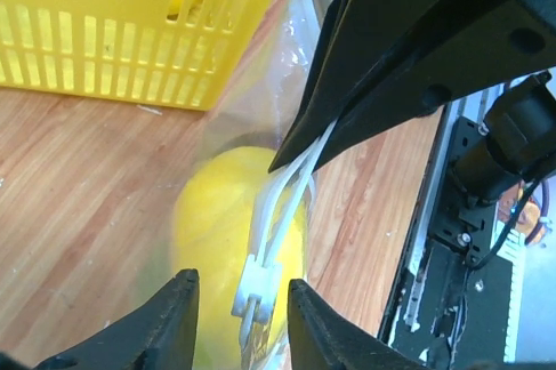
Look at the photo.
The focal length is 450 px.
Work out how far left or right the lemon @ (215, 206) is from the claw. [inches]
Answer:
0.5 inches left
What is the forward (approach-axis) distance from the jaw tips to the lemon @ (215, 206)?
1) 1.0 inches
2) 2.1 inches
Answer:
2)
